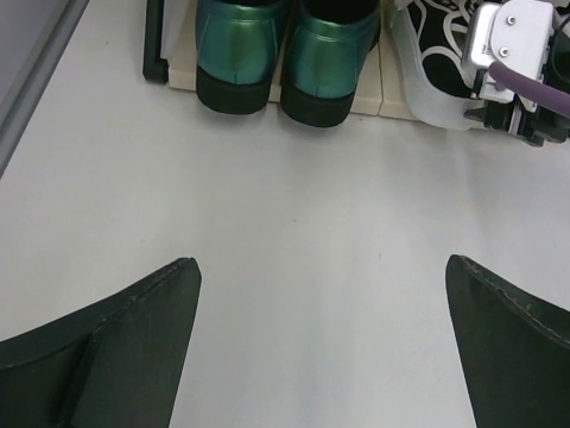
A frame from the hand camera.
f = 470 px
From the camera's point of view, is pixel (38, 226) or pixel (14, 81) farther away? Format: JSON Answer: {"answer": "pixel (14, 81)"}
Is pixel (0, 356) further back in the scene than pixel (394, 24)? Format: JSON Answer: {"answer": false}
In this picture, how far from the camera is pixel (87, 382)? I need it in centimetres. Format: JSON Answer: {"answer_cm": 8.3}
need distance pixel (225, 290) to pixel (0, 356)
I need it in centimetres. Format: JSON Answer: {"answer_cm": 32.3}
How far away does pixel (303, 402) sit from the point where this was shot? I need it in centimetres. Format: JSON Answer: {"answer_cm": 35.7}
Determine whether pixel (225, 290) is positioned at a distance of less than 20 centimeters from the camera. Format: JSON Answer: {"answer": false}
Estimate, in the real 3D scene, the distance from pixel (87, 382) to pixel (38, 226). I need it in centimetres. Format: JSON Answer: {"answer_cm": 37.2}
